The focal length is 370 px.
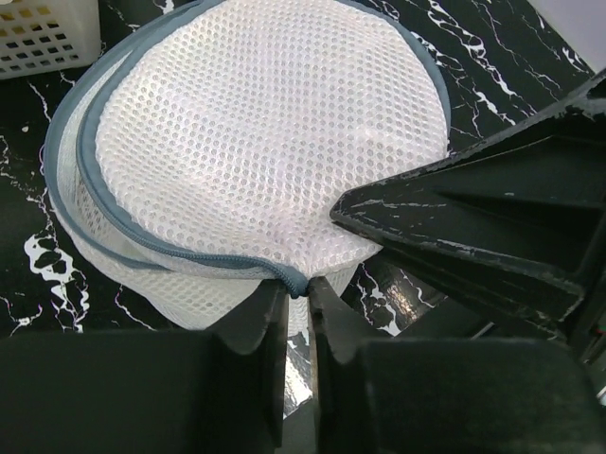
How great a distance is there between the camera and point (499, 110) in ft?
1.23

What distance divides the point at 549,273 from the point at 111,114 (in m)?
0.17

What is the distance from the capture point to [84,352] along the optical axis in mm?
33

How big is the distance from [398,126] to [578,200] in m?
0.07

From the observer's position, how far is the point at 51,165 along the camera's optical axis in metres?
0.15

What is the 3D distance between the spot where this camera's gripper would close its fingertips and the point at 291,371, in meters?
0.14

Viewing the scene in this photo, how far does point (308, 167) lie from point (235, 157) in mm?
31

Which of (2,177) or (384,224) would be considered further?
(2,177)

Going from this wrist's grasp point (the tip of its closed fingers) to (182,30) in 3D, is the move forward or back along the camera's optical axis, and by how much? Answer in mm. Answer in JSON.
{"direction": "forward", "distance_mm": 28}

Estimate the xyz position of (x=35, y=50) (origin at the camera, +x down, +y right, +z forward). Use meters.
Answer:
(-0.133, -0.198, 0.269)

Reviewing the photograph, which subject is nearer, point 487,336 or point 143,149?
point 143,149

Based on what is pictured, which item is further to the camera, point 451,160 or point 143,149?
point 143,149

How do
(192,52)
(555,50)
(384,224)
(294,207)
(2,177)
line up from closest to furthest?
1. (384,224)
2. (294,207)
3. (192,52)
4. (2,177)
5. (555,50)

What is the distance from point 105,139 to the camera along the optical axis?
0.15m

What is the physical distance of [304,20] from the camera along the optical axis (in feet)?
0.57

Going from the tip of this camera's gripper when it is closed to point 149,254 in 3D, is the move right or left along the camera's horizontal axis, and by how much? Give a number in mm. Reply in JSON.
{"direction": "left", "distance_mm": 55}

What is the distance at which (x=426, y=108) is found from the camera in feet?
0.50

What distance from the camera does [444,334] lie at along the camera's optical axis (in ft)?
0.96

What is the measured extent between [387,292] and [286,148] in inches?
6.91

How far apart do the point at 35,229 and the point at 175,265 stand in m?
0.20

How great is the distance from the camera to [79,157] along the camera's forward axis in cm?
14.4

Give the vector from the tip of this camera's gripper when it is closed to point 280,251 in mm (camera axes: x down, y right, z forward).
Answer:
(-12, -7, -16)

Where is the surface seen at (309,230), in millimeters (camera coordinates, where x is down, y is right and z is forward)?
(0, 2, 138)

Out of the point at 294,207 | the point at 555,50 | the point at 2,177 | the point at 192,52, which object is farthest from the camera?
the point at 555,50

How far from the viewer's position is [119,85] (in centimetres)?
16.2

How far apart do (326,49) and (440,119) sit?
0.06m

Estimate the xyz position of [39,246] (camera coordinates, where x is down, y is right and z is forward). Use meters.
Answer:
(0.011, -0.189, 0.260)
